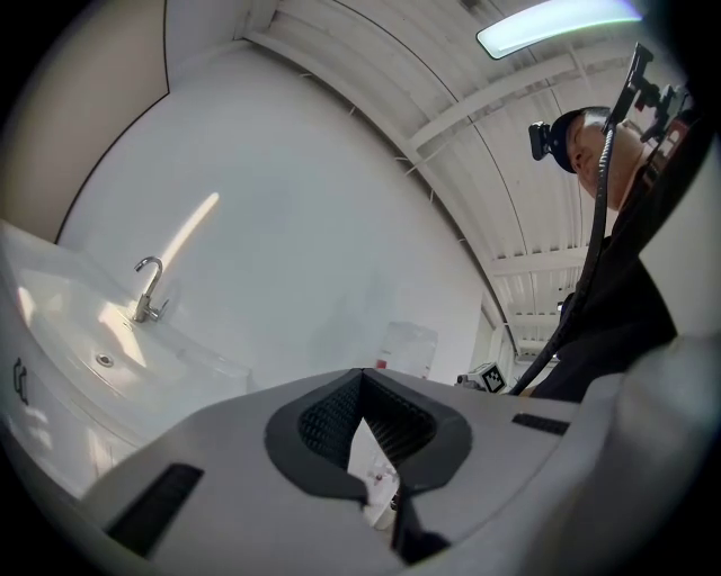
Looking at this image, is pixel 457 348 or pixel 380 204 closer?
pixel 380 204

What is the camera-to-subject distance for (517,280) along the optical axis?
2223 millimetres

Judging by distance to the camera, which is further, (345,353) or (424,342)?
(345,353)

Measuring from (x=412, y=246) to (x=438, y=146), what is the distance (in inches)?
40.94

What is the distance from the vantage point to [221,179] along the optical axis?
0.61m

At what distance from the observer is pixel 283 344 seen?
0.76 m

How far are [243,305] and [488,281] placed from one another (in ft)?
10.02

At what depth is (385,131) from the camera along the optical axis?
1163mm

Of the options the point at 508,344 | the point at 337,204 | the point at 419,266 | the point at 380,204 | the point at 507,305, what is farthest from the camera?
the point at 508,344

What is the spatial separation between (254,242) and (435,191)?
1677mm

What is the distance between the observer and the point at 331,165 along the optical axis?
984 millimetres

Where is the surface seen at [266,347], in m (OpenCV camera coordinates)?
(-0.449, 0.277, 0.712)

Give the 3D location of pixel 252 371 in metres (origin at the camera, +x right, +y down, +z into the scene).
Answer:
(-0.508, 0.390, 0.663)

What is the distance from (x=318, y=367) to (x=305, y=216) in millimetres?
822

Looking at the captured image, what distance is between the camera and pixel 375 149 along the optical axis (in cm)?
124.0

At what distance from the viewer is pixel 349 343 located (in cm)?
95.8

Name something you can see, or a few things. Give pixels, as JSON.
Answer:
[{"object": "vanity", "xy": [68, 394]}]

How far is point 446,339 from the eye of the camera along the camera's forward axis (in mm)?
1564
